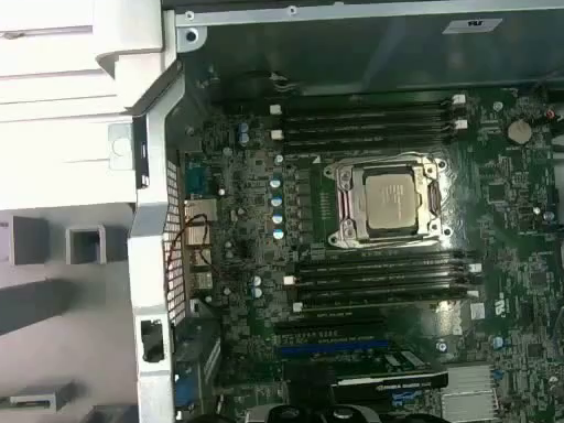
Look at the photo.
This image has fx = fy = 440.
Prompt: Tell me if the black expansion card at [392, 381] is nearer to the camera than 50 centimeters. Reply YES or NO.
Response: YES

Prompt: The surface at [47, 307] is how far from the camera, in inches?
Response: Somewhere near 13.4 inches.

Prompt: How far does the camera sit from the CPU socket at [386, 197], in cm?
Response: The camera is 35.3 centimeters from the CPU socket at [386, 197].

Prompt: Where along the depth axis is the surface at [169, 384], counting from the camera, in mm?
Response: About 201 millimeters.

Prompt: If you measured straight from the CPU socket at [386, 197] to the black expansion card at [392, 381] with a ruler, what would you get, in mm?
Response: Looks like 141 millimeters.

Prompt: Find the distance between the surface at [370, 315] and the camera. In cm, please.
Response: I'd say 35.4 centimeters.

